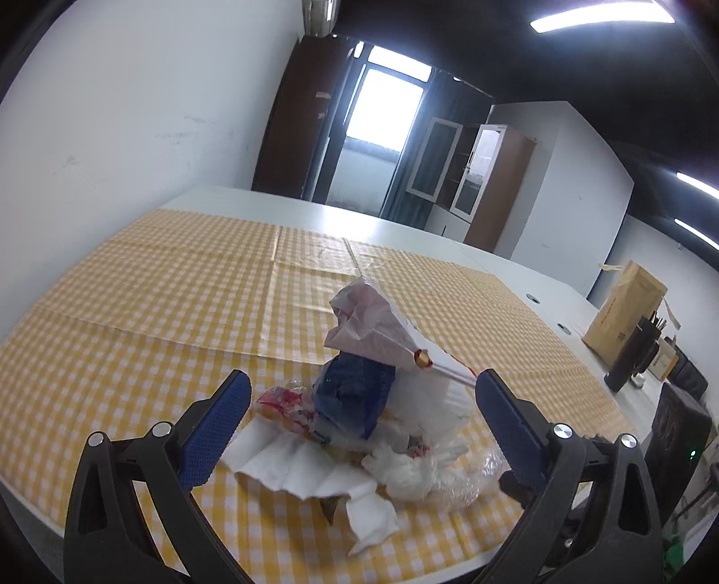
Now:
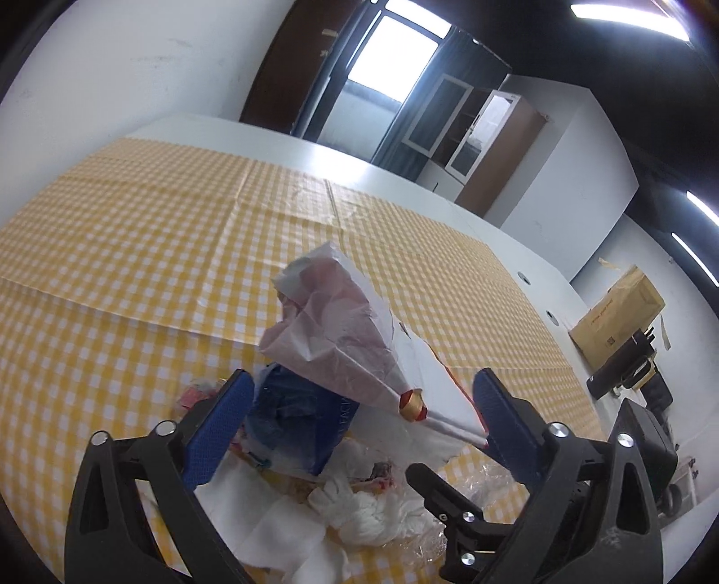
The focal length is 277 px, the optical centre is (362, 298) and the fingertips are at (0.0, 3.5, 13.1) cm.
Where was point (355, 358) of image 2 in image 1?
[385, 334]
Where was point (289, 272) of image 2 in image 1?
[340, 296]
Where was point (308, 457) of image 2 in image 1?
[359, 426]
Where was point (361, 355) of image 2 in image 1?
[389, 332]
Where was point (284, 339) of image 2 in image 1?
[342, 332]
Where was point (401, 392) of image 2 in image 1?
[414, 351]
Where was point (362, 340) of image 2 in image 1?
[388, 324]
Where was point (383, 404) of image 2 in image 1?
[404, 362]
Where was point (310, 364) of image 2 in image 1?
[360, 342]
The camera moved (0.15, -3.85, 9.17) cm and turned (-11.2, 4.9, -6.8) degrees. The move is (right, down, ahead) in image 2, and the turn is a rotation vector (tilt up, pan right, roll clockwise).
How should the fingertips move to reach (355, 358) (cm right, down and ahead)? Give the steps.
In image 1: (385, 334)
Lens distortion: small
Corrected for the turn = (385, 334) rotated by (11.2, -4.9, 6.8) degrees = (360, 281)
Parallax in y = 281 - 358 = -77 px
Pixels from centre = 281 - 298 = -17 px
Depth = (focal length * move down - pixels from centre * move ahead) / parallax = (277 * (-3.85) - (-17) * 9.17) / (-77) = (-1066.45 - (-155.89)) / (-77) = -910.56 / (-77) = 11.8 cm
Right of the camera = (x - centre x) * depth / focal length = (355 - 362) * 11.8 / 277 = -0.3 cm
Down from the camera = (y - centre y) * depth / focal length = (358 - 298) * 11.8 / 277 = 2.6 cm
Offset = (right, down, depth) - fingertips = (-0.3, 2.6, 11.8) - (0.0, 3.5, 13.1) = (-0.3, -0.9, -1.3) cm
If I closed now, would that point be between the fingertips? maybe
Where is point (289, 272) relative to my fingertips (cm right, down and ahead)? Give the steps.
In image 1: (340, 296)
Lens distortion: small
Corrected for the turn = (340, 296) rotated by (11.2, -4.9, 6.8) degrees = (319, 237)
Parallax in y = 237 - 272 = -35 px
Pixels from centre = 237 - 298 = -61 px
Depth = (focal length * move down - pixels from centre * move ahead) / parallax = (277 * (-3.85) - (-61) * 9.17) / (-35) = (-1066.45 - (-559.37)) / (-35) = -507.08 / (-35) = 14.5 cm
Right of the camera: about -4.0 cm
Down from the camera: about -1.4 cm
Offset = (right, down, depth) - fingertips = (-4.0, -1.4, 14.5) - (0.0, 3.5, 13.1) = (-4.0, -4.9, 1.4) cm
If I closed now, would that point be between the fingertips? no
